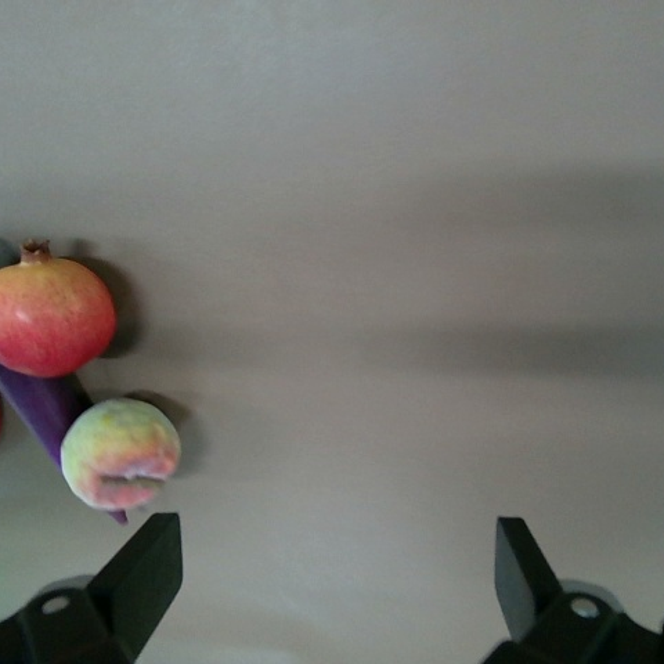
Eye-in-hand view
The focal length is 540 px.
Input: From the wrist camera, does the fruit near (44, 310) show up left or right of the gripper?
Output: Left.
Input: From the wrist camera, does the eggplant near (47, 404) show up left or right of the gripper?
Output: Left.
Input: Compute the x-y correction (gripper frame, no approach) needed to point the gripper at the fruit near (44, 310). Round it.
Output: 19 cm left / 6 cm up.
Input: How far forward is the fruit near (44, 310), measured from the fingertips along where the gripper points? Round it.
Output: 16 cm.
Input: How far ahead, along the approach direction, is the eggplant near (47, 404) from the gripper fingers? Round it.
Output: 23 cm.
